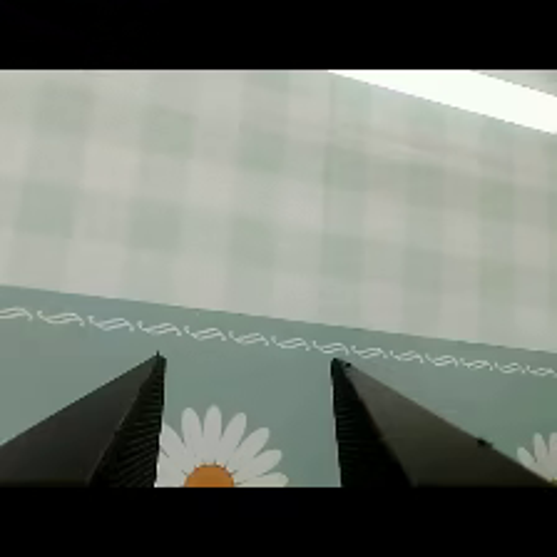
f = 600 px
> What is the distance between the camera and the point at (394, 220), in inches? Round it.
20
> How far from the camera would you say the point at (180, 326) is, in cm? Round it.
43
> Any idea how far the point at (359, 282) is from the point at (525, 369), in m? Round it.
0.17
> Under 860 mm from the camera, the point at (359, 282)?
yep
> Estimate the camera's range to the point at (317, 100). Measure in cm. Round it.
51
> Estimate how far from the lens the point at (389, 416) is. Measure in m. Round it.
0.09
